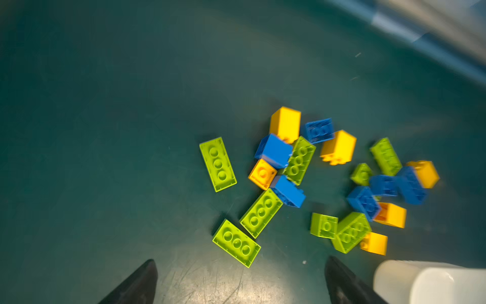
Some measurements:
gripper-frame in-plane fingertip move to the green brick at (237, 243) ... 0.1 in left, 4.2 in down
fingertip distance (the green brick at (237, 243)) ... 5.8 in
